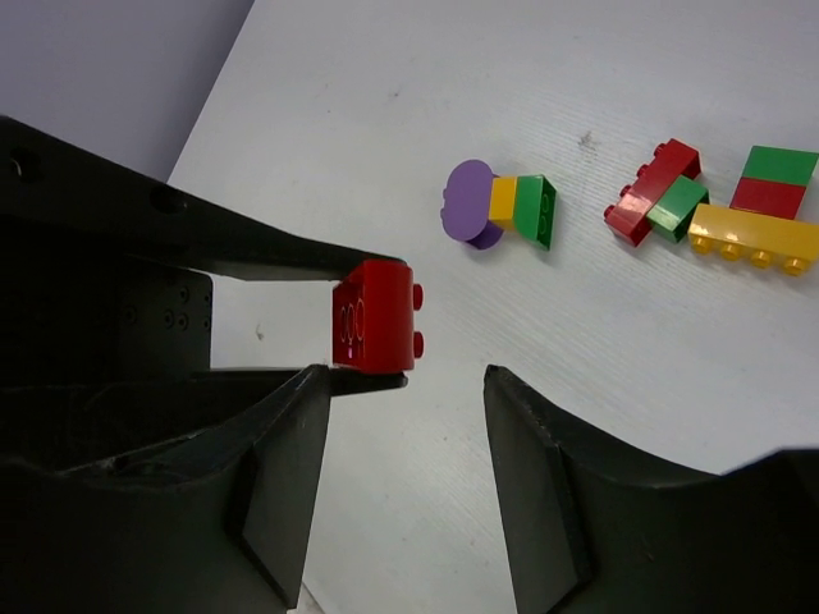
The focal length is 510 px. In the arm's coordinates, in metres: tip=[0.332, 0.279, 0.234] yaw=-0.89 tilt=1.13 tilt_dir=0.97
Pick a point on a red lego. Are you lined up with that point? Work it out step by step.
Red lego: at (376, 301)
Spot straight below the gripper: (405, 375)
Offset right in the picture ≈ -0.004 m
Offset up in the picture ≈ 0.021 m
Picture right, in the arm's axes = (cos(yaw), sin(yaw)) = (cos(-0.89), sin(-0.89)) = (0.629, -0.777)
Picture up, in the arm's axes = (-sin(yaw), cos(yaw)) = (0.777, 0.629)
Move = offset right × picture right + offset up × picture up = -0.004 × (0.629, -0.777) + 0.021 × (0.777, 0.629) = (0.014, 0.016) m
Goal = tip + move = (0.332, 0.279) + (0.014, 0.016) = (0.346, 0.295) m
Length of the move = √(0.014² + 0.016²) = 0.021 m
Lined up (within 0.02 m)? 0.021 ≥ 0.02, so no
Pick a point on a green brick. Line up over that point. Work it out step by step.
Green brick: at (791, 166)
Spot straight below the gripper: (405, 375)
Offset right in the picture ≈ 0.125 m
Offset up in the picture ≈ 0.119 m
Picture right, in the arm's axes = (cos(yaw), sin(yaw)) = (cos(-0.89), sin(-0.89)) = (0.629, -0.777)
Picture up, in the arm's axes = (-sin(yaw), cos(yaw)) = (0.777, 0.629)
Move = offset right × picture right + offset up × picture up = 0.125 × (0.629, -0.777) + 0.119 × (0.777, 0.629) = (0.171, -0.022) m
Goal = tip + move = (0.332, 0.279) + (0.171, -0.022) = (0.503, 0.257) m
Length of the move = √(0.171² + (-0.022)²) = 0.172 m
Already lined up (within 0.02 m)? 0.172 ≥ 0.02, so no
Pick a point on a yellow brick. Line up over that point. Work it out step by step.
Yellow brick: at (765, 239)
Spot straight below the gripper: (405, 375)
Offset right in the picture ≈ 0.108 m
Offset up in the picture ≈ 0.080 m
Picture right, in the arm's axes = (cos(yaw), sin(yaw)) = (cos(-0.89), sin(-0.89)) = (0.629, -0.777)
Picture up, in the arm's axes = (-sin(yaw), cos(yaw)) = (0.777, 0.629)
Move = offset right × picture right + offset up × picture up = 0.108 × (0.629, -0.777) + 0.080 × (0.777, 0.629) = (0.130, -0.034) m
Goal = tip + move = (0.332, 0.279) + (0.130, -0.034) = (0.462, 0.245) m
Length of the move = √(0.130² + (-0.034)²) = 0.134 m
Already lined up (within 0.02 m)? 0.134 ≥ 0.02, so no
